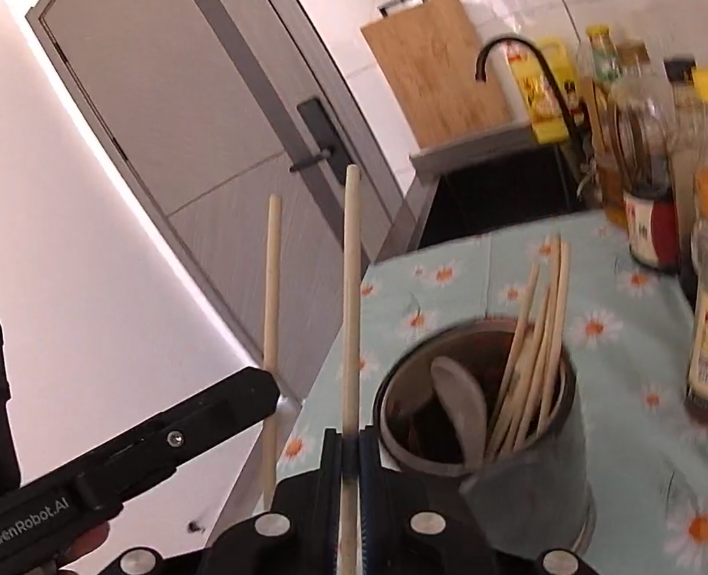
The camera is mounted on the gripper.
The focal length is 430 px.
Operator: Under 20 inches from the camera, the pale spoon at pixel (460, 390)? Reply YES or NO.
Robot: YES
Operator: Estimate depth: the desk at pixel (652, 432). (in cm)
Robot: 27 centimetres
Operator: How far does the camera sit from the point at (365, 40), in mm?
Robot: 973 millimetres
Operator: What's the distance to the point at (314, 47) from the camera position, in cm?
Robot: 102 centimetres
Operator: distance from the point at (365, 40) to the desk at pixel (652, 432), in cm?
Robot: 105 centimetres
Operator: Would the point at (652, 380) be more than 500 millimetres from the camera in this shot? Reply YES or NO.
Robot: NO
